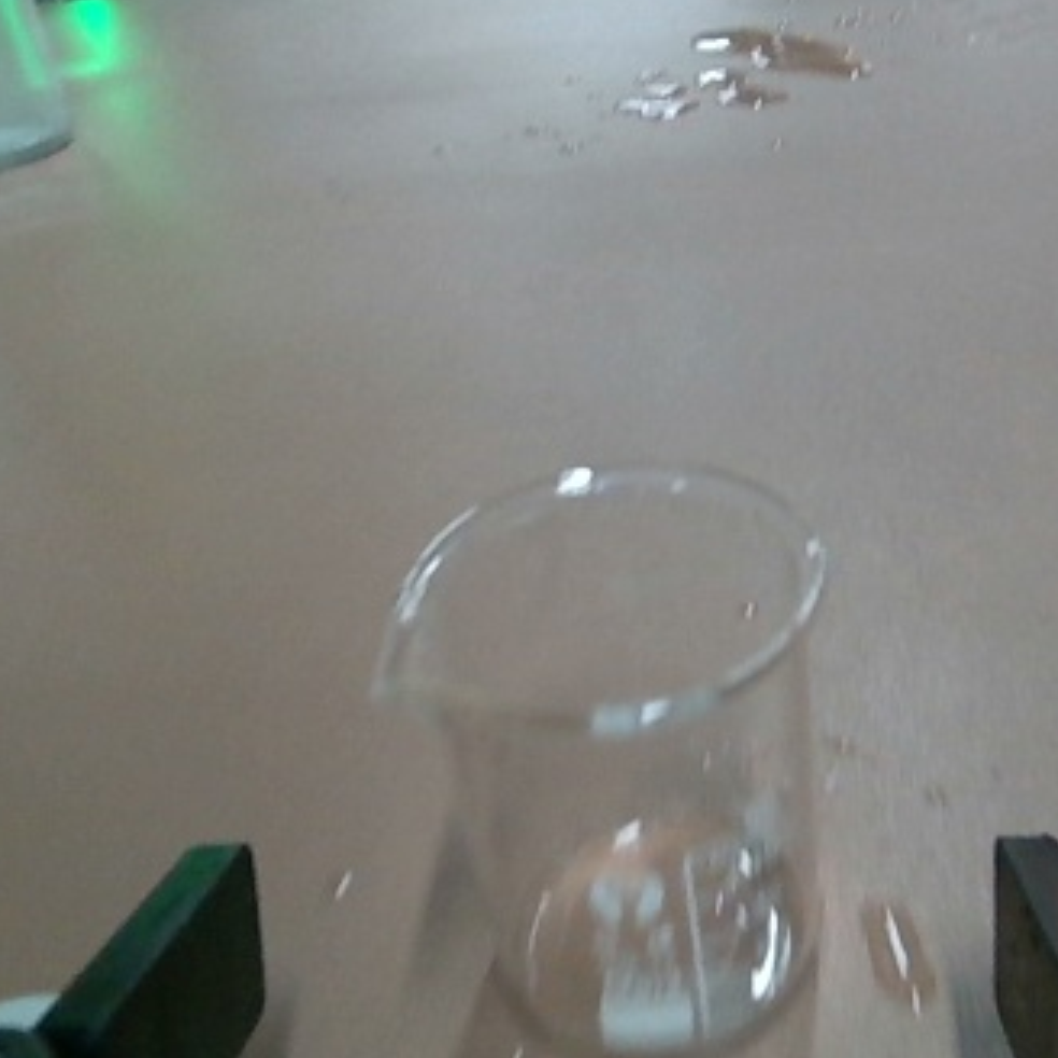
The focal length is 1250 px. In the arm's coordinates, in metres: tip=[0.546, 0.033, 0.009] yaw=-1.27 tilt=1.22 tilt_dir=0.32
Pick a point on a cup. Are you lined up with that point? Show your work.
Cup: pixel (601, 627)
Where the gripper would land, going straight down: (642, 941)
Error right in the image ≈ -0.011 m
Error up in the image ≈ 0.070 m
Image right, in the arm's axes = (cos(yaw), sin(yaw)) = (cos(-1.27), sin(-1.27)) = (0.296, -0.955)
Image up, in the arm's axes = (-sin(yaw), cos(yaw)) = (0.955, 0.296)
Move = error right × image right + error up × image up = -0.011 × (0.296, -0.955) + 0.070 × (0.955, 0.296) = (0.064, 0.031) m
New position = tip + move = (0.546, 0.033) + (0.064, 0.031) = (0.610, 0.064) m
Length of the move = √(0.064² + 0.031²) = 0.071 m
Lined up (within 0.02 m)? 0.071 ≥ 0.02, so no
